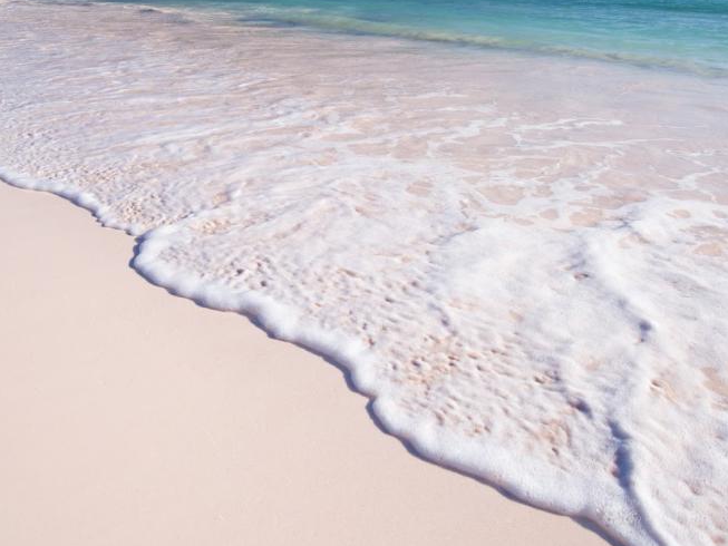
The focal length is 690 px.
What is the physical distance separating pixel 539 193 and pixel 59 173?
281 centimetres

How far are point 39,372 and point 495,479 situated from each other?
55.0 inches

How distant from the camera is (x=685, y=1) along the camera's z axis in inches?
982

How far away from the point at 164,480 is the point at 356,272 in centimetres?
136

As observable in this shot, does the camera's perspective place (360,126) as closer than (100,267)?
No

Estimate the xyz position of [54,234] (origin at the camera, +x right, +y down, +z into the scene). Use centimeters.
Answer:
(-148, -18, 311)

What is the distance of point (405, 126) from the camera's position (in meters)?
5.44

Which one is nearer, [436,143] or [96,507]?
[96,507]

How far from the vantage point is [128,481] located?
1.73 meters

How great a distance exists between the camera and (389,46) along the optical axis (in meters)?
11.3

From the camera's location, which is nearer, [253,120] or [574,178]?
[574,178]

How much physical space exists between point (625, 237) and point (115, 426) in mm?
2559

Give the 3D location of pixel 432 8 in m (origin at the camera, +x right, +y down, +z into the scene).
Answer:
(1.90, -7.70, 20.11)

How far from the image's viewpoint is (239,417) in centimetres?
203

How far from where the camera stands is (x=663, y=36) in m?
13.6

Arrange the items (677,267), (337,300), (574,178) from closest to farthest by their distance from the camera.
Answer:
(337,300)
(677,267)
(574,178)

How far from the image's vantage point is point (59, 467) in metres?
1.74

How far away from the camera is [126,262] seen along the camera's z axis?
9.51ft

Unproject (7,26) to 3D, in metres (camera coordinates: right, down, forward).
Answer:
(-7.09, -4.92, 12.59)

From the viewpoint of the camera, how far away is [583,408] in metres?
2.20

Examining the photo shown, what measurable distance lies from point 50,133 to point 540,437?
13.7 feet

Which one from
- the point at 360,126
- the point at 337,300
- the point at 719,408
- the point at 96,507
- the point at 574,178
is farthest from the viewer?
the point at 360,126

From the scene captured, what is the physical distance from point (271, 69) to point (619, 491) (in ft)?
23.6
